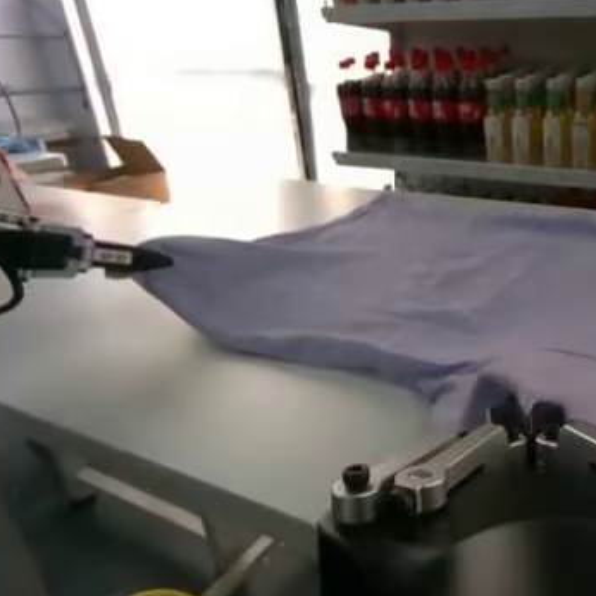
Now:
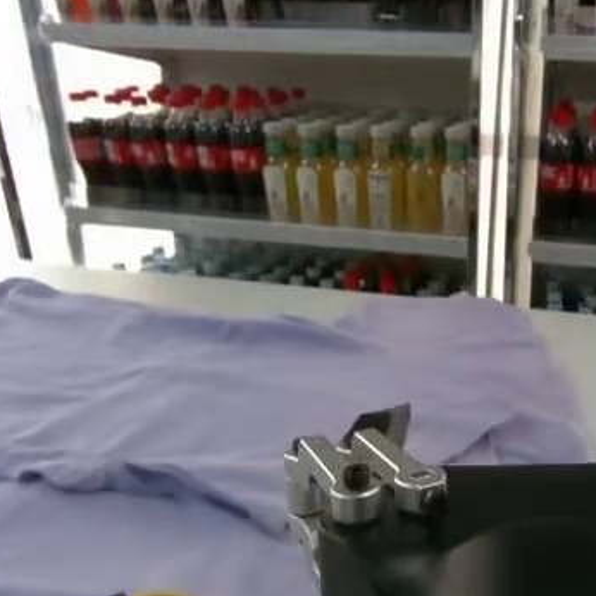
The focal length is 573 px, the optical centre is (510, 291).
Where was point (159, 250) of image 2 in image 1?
[388, 186]
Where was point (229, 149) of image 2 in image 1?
[458, 102]
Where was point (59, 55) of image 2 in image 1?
[304, 28]
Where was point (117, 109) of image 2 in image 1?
[371, 72]
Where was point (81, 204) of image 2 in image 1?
[342, 150]
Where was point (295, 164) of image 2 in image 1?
[510, 114]
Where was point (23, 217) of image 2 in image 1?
[306, 161]
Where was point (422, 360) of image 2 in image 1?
out of view
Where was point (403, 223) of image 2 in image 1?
out of view
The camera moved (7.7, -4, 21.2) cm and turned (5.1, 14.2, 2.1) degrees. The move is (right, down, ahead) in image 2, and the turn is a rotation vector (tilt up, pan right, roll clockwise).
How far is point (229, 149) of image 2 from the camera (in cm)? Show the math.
In image 1: (458, 102)
Lens distortion: small
With the camera's turn undone = (458, 102) rotated by (-5.1, -14.2, -2.1) degrees = (305, 153)
Disparity in x = 305 − 229 = 76 px
Pixels from centre = 305 − 510 = -205 px
Depth = (focal length × move right − pixels from centre × move ahead) ÷ disparity = (573 × 7.7 − (-205) × 21.2) ÷ 76 = (4412.1 − (-4346)) ÷ 76 = 8758.1 ÷ 76 = 115.2 cm
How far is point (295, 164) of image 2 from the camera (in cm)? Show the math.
In image 1: (510, 114)
Lens distortion: small
With the camera's turn undone = (510, 114) rotated by (-5.1, -14.2, -2.1) degrees = (361, 167)
Disparity in x = 361 − 295 = 66 px
Pixels from centre = 361 − 510 = -149 px
Depth = (focal length × move right − pixels from centre × move ahead) ÷ disparity = (573 × 7.7 − (-149) × 21.2) ÷ 66 = (4412.1 − (-3158.8)) ÷ 66 = 7570.9 ÷ 66 = 114.7 cm
